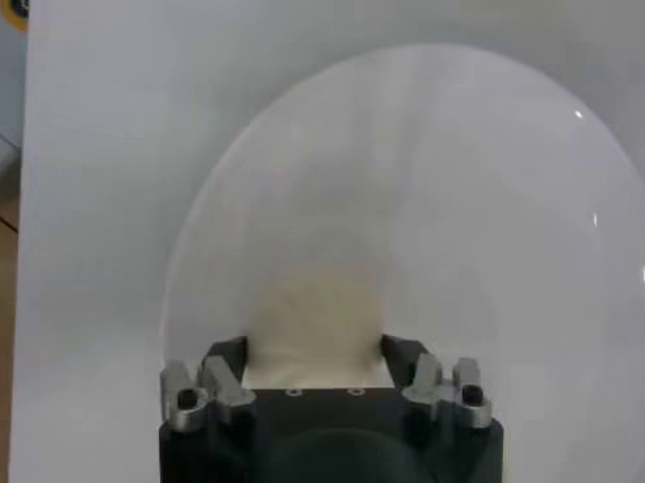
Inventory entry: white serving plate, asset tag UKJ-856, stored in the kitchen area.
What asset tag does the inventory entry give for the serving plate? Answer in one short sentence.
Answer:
The asset tag is UKJ-856.
Which has more distance from the camera: the spot at pixel 392,177 or the spot at pixel 20,79?
Answer:
the spot at pixel 20,79
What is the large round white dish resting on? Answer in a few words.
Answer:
a flat white surface
what is distance of the spot at pixel 155,272 to the camera
I need it in metres.
Answer:
~0.223 m
Camera-to-cream-white baozi @ 314,314 range in metres?
Answer:
~0.241 m
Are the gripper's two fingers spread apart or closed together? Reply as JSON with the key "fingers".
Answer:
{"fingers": "spread apart"}
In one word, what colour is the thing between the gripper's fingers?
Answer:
Cream
